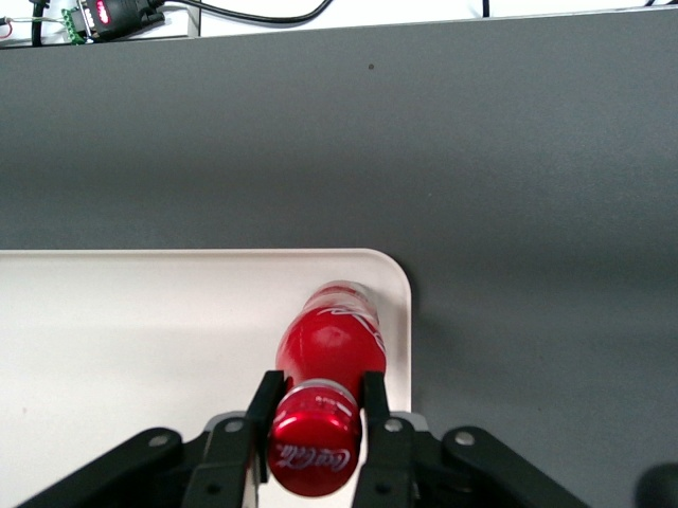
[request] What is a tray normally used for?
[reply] It is used for holding or carrying things.
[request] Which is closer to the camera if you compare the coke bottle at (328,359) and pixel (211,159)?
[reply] The coke bottle at (328,359) is closer to the camera.
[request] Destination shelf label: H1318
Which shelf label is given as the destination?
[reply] H1318
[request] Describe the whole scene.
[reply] A black robot gripper holds a red Coca-Cola bottle over a white tray on a dark grey surface. Some black cables and a small device with a red light are visible along the top edge.
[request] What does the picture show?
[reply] It shows a black gripper around a red bottle with a white tray beneath it.
